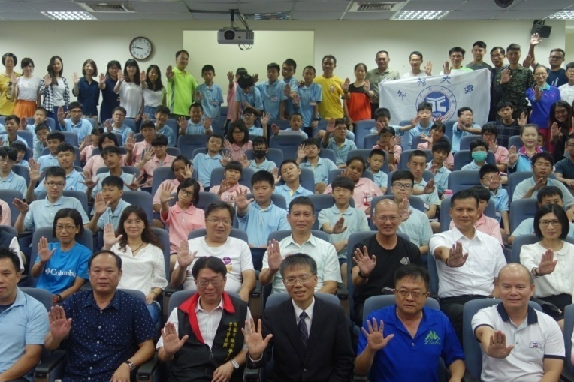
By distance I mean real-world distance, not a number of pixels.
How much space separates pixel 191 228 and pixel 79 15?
683 cm

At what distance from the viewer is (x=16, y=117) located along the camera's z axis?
737 cm

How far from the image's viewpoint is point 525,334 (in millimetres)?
3090

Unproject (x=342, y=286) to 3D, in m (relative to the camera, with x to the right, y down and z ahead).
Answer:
(0.32, 0.56, 3.74)

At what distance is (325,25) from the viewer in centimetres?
1146

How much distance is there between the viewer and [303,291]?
9.83ft

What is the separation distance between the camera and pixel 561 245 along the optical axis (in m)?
3.93

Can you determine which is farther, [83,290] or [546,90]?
[546,90]

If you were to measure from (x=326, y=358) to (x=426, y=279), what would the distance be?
60cm

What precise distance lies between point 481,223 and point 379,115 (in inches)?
137

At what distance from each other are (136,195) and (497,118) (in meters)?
5.11

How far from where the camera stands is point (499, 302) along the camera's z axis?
3.22m

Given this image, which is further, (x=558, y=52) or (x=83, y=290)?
(x=558, y=52)

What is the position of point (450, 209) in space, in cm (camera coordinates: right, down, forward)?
(111, 12, 440)

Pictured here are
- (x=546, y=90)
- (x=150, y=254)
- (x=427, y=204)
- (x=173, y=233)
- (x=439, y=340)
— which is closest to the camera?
(x=439, y=340)

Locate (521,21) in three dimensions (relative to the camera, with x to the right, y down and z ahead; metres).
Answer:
(4.10, -2.99, 11.31)

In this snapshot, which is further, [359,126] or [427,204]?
[359,126]

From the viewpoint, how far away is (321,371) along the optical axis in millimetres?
2941

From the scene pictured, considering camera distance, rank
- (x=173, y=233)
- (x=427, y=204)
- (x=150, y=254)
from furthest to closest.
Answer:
1. (x=427, y=204)
2. (x=173, y=233)
3. (x=150, y=254)

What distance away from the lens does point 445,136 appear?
8.00 metres

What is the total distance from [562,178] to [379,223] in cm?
289

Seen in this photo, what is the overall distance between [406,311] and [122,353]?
139 centimetres

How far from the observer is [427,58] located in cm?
1156
